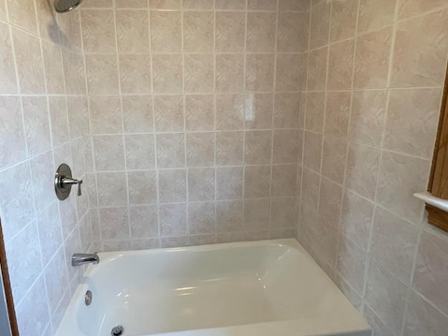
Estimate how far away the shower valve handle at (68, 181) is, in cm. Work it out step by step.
Endpoints: (64, 163), (64, 200)
True span ≈ 16.9 cm
Span in the image = 200 − 163 = 37 px
Focal length ≈ 240 px
Depth = focal length × true span / span in the image = 240 × 16.9 / 37 = 109.6 cm
